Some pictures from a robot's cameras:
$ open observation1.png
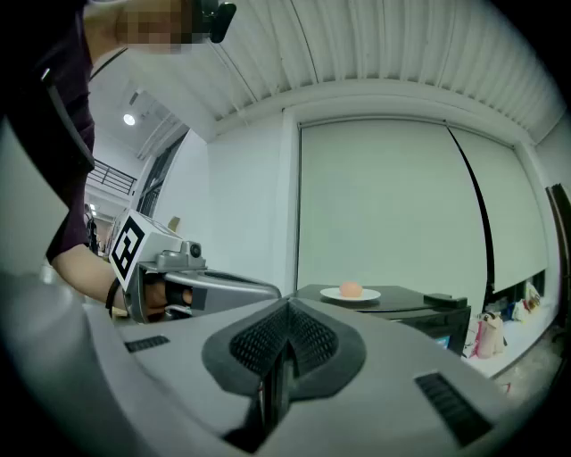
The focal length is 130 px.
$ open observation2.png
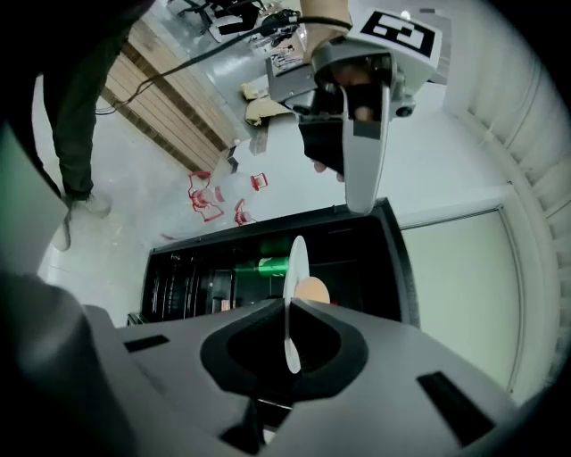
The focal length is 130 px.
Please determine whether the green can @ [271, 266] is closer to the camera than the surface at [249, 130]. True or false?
True.
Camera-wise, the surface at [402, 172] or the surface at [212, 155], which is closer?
surface at [402, 172]
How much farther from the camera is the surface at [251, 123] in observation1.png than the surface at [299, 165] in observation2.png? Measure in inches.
9.7
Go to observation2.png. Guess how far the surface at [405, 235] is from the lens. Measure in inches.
28.3
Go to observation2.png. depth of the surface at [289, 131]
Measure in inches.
52.5
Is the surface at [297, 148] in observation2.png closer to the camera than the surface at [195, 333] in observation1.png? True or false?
False.
